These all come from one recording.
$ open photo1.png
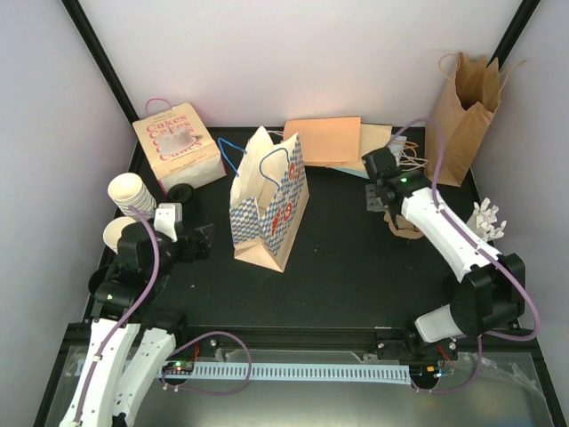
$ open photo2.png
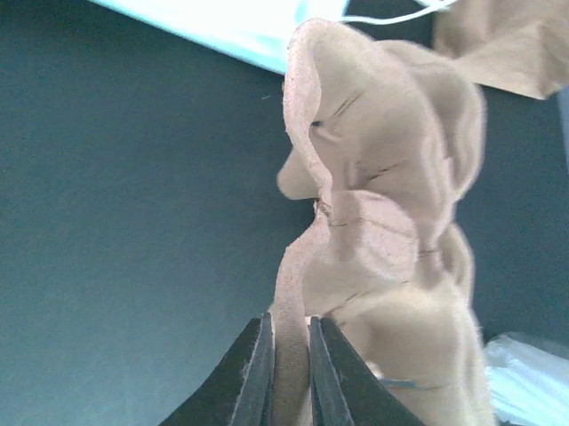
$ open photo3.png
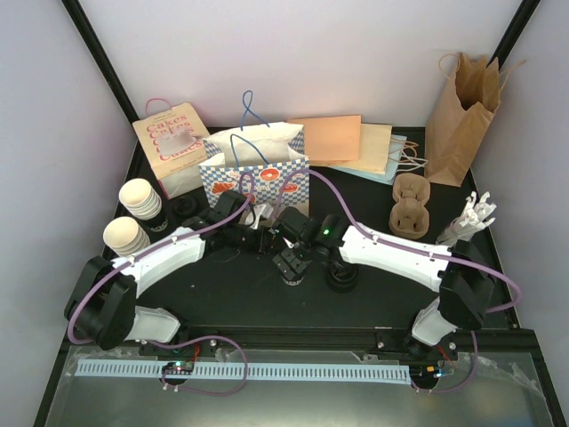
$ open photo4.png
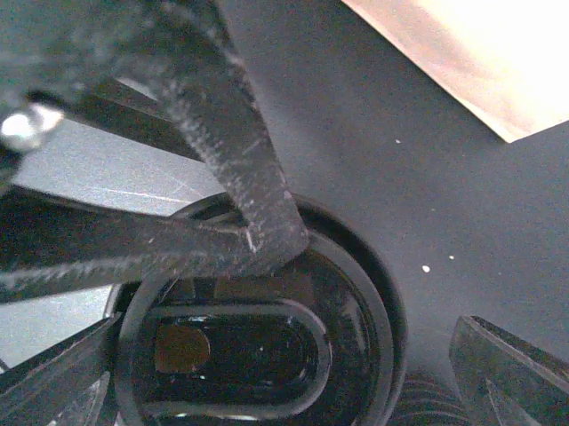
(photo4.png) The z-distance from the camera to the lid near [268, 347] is 96 millimeters.
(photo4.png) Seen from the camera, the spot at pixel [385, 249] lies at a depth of 213 millimeters.
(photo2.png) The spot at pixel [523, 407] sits 254 millimeters from the camera.
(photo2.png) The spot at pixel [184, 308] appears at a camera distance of 248 millimeters.
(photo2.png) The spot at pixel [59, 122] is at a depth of 245 millimeters.
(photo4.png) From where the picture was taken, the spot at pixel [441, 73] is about 201 millimeters away.
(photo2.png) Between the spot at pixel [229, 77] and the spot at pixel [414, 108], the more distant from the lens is the spot at pixel [229, 77].
